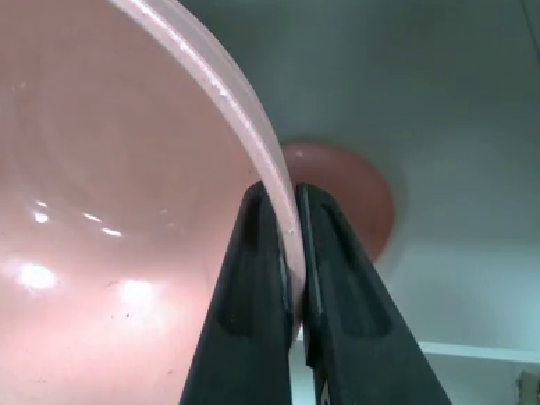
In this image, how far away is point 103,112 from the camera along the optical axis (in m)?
0.144

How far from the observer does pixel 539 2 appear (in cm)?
47.3

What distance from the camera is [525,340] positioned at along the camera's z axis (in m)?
0.298

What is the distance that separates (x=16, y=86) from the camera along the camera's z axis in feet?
0.469

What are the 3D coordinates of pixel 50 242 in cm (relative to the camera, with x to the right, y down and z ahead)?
(-8.3, 1.5, 16.9)

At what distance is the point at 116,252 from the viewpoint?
16.8 cm

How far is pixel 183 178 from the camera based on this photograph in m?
0.149

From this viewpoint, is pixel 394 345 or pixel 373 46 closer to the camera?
pixel 394 345

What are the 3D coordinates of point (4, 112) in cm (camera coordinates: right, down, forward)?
(-8.9, -3.0, 14.8)

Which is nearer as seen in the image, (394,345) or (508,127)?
(394,345)

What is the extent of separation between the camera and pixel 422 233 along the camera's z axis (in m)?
0.370

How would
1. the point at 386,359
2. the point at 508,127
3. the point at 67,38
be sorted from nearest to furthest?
1. the point at 386,359
2. the point at 67,38
3. the point at 508,127

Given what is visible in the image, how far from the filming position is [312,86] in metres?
0.532

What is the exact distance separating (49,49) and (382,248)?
29.5cm

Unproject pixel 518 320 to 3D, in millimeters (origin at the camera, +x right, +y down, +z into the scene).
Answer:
(167, 80, 307)

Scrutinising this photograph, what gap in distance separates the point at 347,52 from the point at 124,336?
1.595ft

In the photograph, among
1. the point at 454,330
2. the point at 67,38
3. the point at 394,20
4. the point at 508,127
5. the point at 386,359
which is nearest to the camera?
the point at 386,359

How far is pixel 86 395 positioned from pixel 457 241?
0.296 m

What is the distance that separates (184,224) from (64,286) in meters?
0.055

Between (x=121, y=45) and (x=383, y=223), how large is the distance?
297 millimetres

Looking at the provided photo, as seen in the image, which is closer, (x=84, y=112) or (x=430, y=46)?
(x=84, y=112)

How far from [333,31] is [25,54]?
0.521 m

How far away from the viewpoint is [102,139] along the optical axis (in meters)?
0.150
